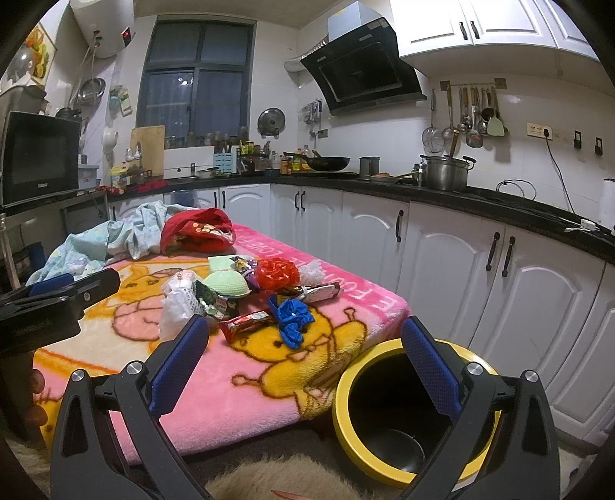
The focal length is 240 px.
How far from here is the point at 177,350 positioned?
3.19 inches

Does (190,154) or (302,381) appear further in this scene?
(190,154)

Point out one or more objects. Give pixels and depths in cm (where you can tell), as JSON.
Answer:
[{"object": "furry rug", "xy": [277, 477]}, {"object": "red snack wrapper", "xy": [246, 323], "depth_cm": 31.3}, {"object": "yellow-rimmed black bin", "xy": [392, 419], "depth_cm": 35.6}]

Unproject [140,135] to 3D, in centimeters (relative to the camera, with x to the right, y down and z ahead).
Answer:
(-145.3, -103.3, 150.5)

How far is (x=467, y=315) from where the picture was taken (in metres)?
0.677

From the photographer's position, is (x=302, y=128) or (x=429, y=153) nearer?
(x=429, y=153)

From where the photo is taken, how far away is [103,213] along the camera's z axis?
1.124 metres

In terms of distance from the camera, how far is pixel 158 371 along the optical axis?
66mm

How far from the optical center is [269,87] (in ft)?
6.676

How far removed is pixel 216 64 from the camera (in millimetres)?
1751

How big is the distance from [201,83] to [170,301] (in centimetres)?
250.6

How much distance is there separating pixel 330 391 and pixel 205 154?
2224mm

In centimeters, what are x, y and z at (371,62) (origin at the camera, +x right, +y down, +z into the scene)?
(43.1, -123.7, 112.0)

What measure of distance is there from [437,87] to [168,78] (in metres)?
2.374

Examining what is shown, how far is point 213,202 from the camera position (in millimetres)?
1597

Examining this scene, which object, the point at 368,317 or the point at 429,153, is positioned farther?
the point at 429,153

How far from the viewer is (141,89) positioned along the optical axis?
139.8cm

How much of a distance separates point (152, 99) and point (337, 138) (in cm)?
186.1
